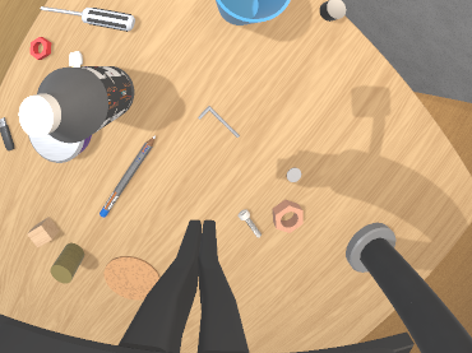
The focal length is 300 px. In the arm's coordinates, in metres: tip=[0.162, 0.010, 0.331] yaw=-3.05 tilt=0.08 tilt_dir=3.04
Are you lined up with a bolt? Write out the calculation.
Bolt: at (245, 217)
Going straight down, the gripper lands at: (201, 130)
Offset right in the picture: about 0.058 m
Offset up in the picture: about -0.115 m
Picture right, in the arm's axes = (cos(yaw), sin(yaw)) = (cos(-3.05), sin(-3.05)) = (-0.996, -0.091)
Picture up, in the arm's axes = (-sin(yaw), cos(yaw)) = (0.091, -0.996)
Move = offset right * picture right + offset up * picture up = 0.058 * (-0.996, -0.091) + (-0.115) * (0.091, -0.996) = (-0.068, 0.109) m
Goal = tip + move = (0.162, 0.010) + (-0.068, 0.109) = (0.094, 0.119) m
Length of the move = sqrt((-0.068)^2 + 0.109^2) = 0.128 m
Lined up (within 0.02 m)? 0.128 >= 0.02, so no
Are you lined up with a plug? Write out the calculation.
Plug: at (75, 59)
Going straight down, the gripper lands at: (201, 130)
Offset right in the picture: about -0.159 m
Offset up in the picture: about 0.093 m
Picture right, in the arm's axes = (cos(yaw), sin(yaw)) = (cos(-3.05), sin(-3.05)) = (-0.996, -0.091)
Picture up, in the arm's axes = (-sin(yaw), cos(yaw)) = (0.091, -0.996)
Move = offset right * picture right + offset up * picture up = -0.159 * (-0.996, -0.091) + 0.093 * (0.091, -0.996) = (0.167, -0.078) m
Goal = tip + move = (0.162, 0.010) + (0.167, -0.078) = (0.329, -0.068) m
Length of the move = sqrt(0.167^2 + (-0.078)^2) = 0.184 m
Lined up (within 0.02 m)? 0.184 >= 0.02, so no
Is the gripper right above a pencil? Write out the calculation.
Pencil: at (126, 177)
Going straight down, the gripper lands at: (201, 130)
Offset right in the picture: about -0.098 m
Offset up in the picture: about -0.059 m
Picture right, in the arm's axes = (cos(yaw), sin(yaw)) = (cos(-3.05), sin(-3.05)) = (-0.996, -0.091)
Picture up, in the arm's axes = (-sin(yaw), cos(yaw)) = (0.091, -0.996)
Move = offset right * picture right + offset up * picture up = -0.098 * (-0.996, -0.091) + (-0.059) * (0.091, -0.996) = (0.092, 0.068) m
Goal = tip + move = (0.162, 0.010) + (0.092, 0.068) = (0.254, 0.078) m
Length of the move = sqrt(0.092^2 + 0.068^2) = 0.114 m
Lined up (within 0.02 m)? 0.114 >= 0.02, so no
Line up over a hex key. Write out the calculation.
Hex key: at (220, 119)
Going straight down, the gripper lands at: (201, 130)
Offset right in the picture: about 0.023 m
Offset up in the picture: about 0.016 m
Picture right, in the arm's axes = (cos(yaw), sin(yaw)) = (cos(-3.05), sin(-3.05)) = (-0.996, -0.091)
Picture up, in the arm's axes = (-sin(yaw), cos(yaw)) = (0.091, -0.996)
Move = offset right * picture right + offset up * picture up = 0.023 * (-0.996, -0.091) + 0.016 * (0.091, -0.996) = (-0.021, -0.018) m
Goal = tip + move = (0.162, 0.010) + (-0.021, -0.018) = (0.141, -0.008) m
Length of the move = sqrt((-0.021)^2 + (-0.018)^2) = 0.028 m
Lined up before moving (within 0.02 m)? 0.028 >= 0.02, so no
